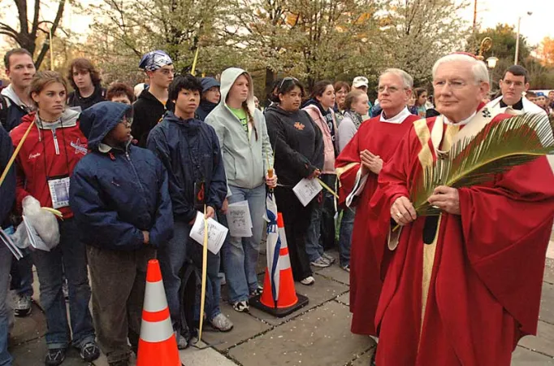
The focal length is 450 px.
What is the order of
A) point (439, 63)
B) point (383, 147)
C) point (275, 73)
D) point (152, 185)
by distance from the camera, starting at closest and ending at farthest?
point (439, 63) → point (152, 185) → point (383, 147) → point (275, 73)

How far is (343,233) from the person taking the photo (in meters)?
5.27

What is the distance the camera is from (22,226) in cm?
302

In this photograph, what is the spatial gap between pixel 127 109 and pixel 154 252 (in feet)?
3.30

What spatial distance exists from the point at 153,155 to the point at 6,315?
4.80 feet

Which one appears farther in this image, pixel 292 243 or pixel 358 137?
pixel 292 243

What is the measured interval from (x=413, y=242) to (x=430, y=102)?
1214 cm

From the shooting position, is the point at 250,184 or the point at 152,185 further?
the point at 250,184

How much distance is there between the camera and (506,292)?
2.27m

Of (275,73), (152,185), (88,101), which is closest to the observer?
(152,185)

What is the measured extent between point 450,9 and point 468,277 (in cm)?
2326

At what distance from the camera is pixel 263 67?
1697 centimetres

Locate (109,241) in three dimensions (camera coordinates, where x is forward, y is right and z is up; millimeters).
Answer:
(2787, -1048, -363)

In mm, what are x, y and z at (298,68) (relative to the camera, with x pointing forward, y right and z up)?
(17484, 843, 4471)

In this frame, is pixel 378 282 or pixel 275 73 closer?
pixel 378 282

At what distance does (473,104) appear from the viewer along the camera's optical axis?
2389 millimetres

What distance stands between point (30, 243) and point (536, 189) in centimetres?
305

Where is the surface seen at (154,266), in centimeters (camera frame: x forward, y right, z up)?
(286, -78, -53)

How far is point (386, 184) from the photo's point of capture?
9.10 ft

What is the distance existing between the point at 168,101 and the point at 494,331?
312 centimetres

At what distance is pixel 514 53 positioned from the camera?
3981 cm

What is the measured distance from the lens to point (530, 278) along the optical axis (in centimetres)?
231

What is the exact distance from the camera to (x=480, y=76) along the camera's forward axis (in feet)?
7.70
